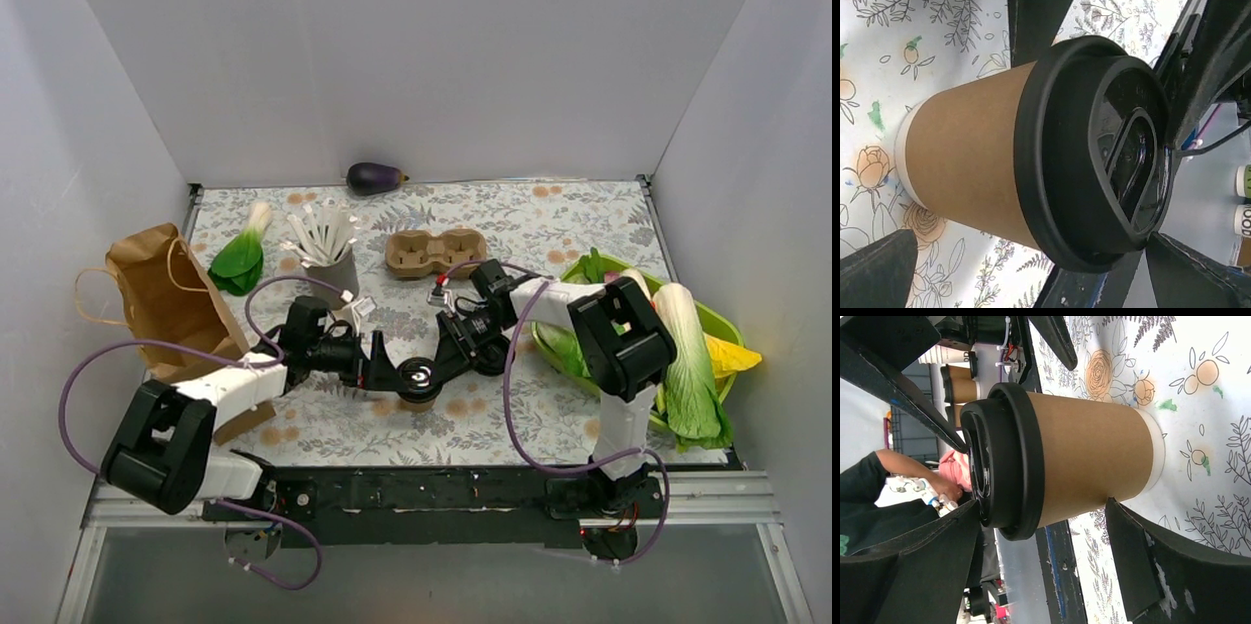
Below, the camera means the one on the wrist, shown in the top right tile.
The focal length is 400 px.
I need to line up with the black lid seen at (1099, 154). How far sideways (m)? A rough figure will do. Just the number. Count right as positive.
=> 0.02
